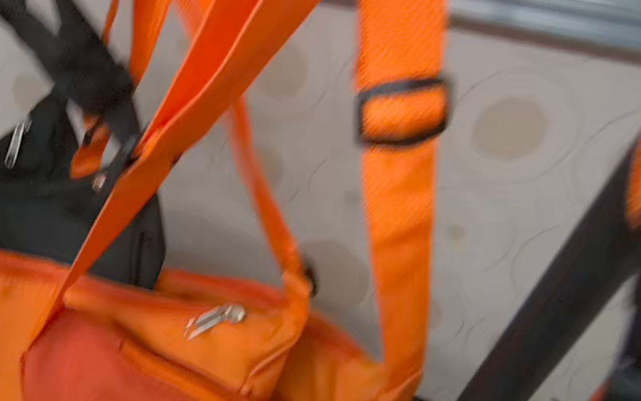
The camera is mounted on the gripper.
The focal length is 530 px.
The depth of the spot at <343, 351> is 29.5 centimetres.
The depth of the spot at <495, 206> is 62.6 centimetres.
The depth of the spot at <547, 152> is 59.0 centimetres.
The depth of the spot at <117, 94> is 25.5 centimetres.
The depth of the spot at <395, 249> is 23.2 centimetres.
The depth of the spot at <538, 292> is 24.1 centimetres.
